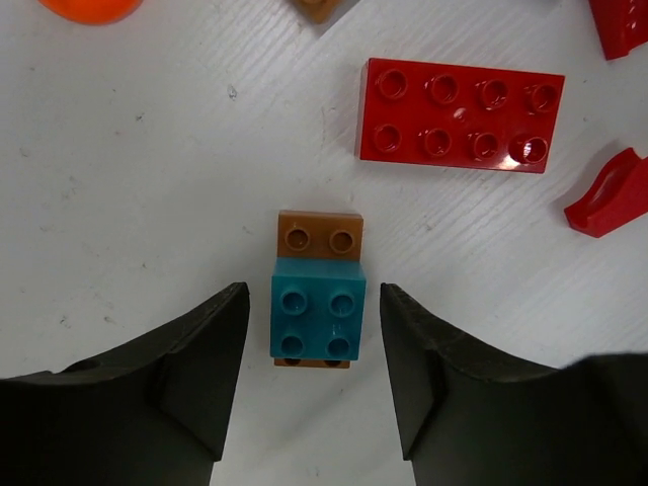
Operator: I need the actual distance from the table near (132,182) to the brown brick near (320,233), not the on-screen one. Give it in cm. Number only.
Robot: 7.4
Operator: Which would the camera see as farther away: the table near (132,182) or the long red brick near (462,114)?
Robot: table
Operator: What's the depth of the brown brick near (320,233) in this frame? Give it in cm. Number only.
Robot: 14.5
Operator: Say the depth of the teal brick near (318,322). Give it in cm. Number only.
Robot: 13.3
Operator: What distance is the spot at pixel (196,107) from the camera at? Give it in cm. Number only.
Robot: 14.2
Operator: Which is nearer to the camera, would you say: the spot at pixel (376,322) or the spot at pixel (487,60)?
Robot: spot at pixel (487,60)
